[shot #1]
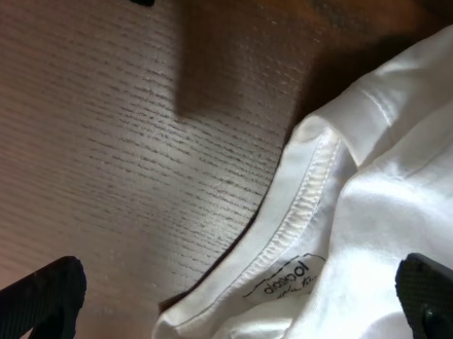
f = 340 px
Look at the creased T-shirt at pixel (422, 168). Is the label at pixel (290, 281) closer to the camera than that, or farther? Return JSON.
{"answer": "farther"}

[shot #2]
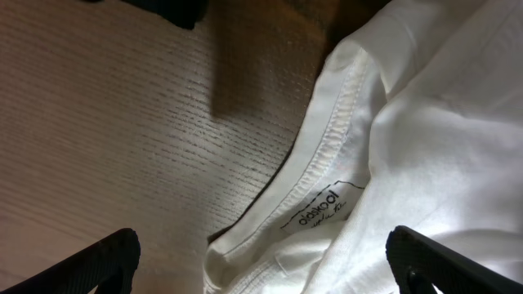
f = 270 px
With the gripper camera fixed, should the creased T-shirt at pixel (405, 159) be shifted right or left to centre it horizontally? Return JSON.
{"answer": "left"}

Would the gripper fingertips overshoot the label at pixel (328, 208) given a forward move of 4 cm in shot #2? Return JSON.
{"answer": false}

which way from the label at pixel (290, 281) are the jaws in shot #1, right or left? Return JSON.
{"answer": "left"}

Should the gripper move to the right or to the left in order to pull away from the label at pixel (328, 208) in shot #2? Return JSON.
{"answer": "left"}

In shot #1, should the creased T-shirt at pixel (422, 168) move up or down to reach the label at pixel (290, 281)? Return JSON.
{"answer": "down"}

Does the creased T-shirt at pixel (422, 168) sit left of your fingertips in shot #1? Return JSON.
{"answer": false}

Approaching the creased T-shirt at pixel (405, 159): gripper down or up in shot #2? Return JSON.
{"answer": "up"}

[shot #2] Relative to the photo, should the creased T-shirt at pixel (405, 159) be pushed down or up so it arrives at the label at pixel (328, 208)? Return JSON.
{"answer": "down"}

